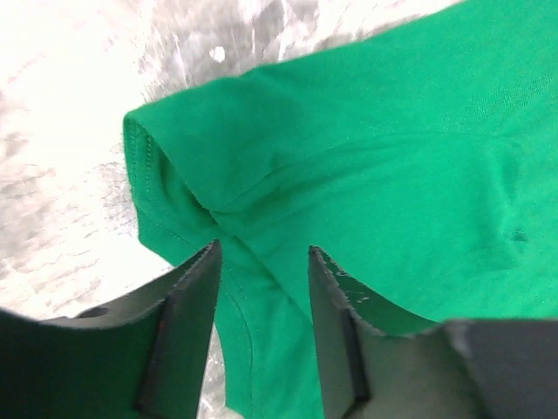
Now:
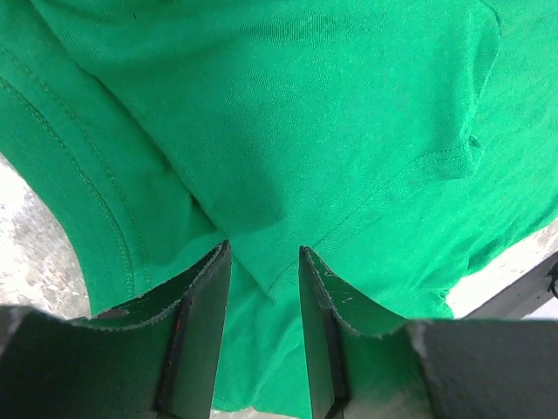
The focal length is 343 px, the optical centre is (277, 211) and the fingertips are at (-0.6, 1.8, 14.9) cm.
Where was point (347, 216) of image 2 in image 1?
[409, 303]
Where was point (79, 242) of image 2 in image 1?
[222, 330]
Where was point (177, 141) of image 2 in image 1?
[280, 265]
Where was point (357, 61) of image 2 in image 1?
[399, 197]
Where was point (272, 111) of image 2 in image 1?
[339, 238]
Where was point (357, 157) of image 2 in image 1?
[411, 259]
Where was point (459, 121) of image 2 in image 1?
[497, 224]
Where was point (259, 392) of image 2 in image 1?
out of view
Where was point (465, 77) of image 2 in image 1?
[495, 190]
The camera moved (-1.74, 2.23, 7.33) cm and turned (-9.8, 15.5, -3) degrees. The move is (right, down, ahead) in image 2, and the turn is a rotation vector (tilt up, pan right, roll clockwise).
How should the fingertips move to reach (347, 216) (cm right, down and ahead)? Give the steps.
Same point in image 1: (409, 303)
Lens distortion: small
Corrected for the turn = (409, 303) rotated by (9.8, -15.5, 3) degrees = (305, 242)
Shift in x = 305 - 347 = -42 px
Pixels from centre = 305 - 277 = 28 px
Depth = (focal length * move right - pixels from centre * move ahead) / shift = (343 * (-1.74) - 28 * 7.33) / (-42) = (-596.82 - 205.24) / (-42) = -802.06 / (-42) = 19.1 cm
Right of the camera = (x - centre x) * depth / focal length = (347 - 277) * 19.1 / 343 = 3.9 cm
Down from the camera = (y - centre y) * depth / focal length = (216 - 211) * 19.1 / 343 = 0.3 cm
From the fingertips = (right, down, depth) - fingertips = (3.9, 0.3, 19.1) - (-0.6, 1.8, 14.9) = (4.5, -1.5, 4.2) cm
Between the fingers? no
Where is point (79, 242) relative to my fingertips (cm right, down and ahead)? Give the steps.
Same point in image 1: (222, 330)
Lens distortion: small
Corrected for the turn = (222, 330) rotated by (9.8, -15.5, 3) degrees = (120, 269)
Shift in x = 120 - 79 = 41 px
Pixels from centre = 120 - 277 = -157 px
Depth = (focal length * move right - pixels from centre * move ahead) / shift = (343 * (-1.74) - (-157) * 7.33) / 41 = (-596.82 - (-1150.81)) / 41 = 553.99 / 41 = 13.5 cm
Right of the camera = (x - centre x) * depth / focal length = (79 - 277) * 13.5 / 343 = -7.8 cm
Down from the camera = (y - centre y) * depth / focal length = (242 - 211) * 13.5 / 343 = 1.2 cm
From the fingertips = (right, down, depth) - fingertips = (-7.8, 1.2, 13.5) - (-0.6, 1.8, 14.9) = (-7.2, -0.6, -1.4) cm
Between the fingers? no
